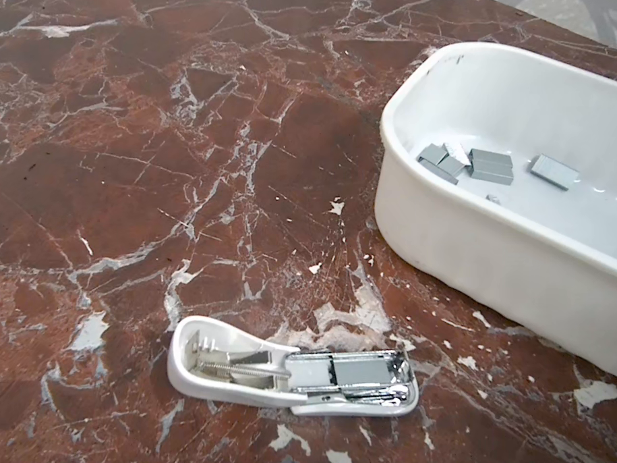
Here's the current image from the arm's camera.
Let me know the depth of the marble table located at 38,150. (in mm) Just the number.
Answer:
280
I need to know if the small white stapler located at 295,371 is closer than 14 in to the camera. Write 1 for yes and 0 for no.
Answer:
1
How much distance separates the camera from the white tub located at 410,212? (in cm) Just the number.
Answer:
23.4
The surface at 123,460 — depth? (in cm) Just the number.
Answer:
17.3
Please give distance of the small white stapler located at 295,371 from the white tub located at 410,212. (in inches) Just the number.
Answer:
3.7
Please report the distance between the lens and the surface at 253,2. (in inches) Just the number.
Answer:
18.4
